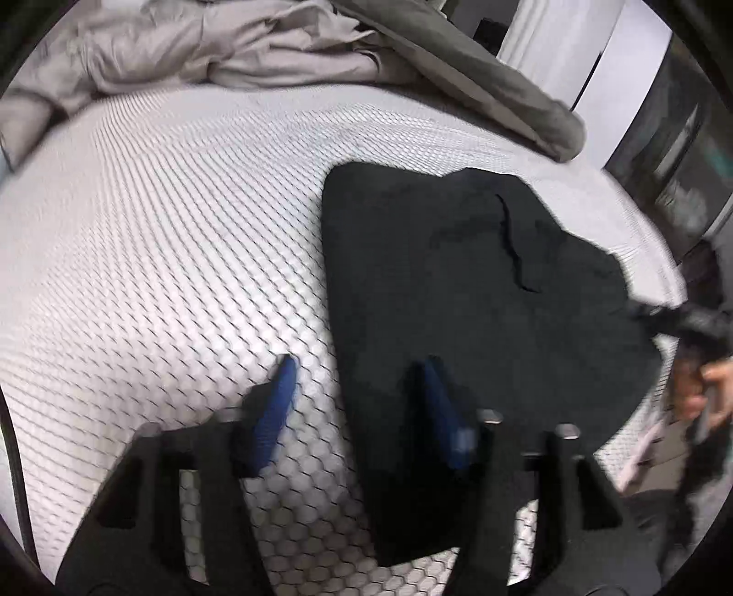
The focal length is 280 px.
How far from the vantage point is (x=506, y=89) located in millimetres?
464

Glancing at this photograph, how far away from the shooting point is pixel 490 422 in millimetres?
73

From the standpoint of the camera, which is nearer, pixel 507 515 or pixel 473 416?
pixel 507 515

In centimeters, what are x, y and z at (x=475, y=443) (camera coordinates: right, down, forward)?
(3.3, 4.1, 6.6)

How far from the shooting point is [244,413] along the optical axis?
0.076 metres

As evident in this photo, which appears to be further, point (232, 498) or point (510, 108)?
point (510, 108)

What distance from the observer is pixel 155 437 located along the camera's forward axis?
0.197 feet

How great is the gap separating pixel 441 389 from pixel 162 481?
0.094 m

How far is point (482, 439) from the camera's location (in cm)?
6.7

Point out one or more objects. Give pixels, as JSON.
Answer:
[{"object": "black pants", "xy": [458, 274]}, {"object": "white honeycomb-quilted mattress cover", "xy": [160, 220]}]

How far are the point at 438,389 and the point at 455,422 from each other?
21 millimetres

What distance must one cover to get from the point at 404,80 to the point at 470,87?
0.568 ft

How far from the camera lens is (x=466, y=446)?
6.5 cm

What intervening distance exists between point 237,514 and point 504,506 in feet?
0.184

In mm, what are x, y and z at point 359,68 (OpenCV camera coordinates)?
(3, -541, 511)

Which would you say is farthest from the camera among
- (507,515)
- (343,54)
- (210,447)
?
(343,54)

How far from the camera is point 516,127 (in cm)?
53.9

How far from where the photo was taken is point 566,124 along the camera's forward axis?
0.497m
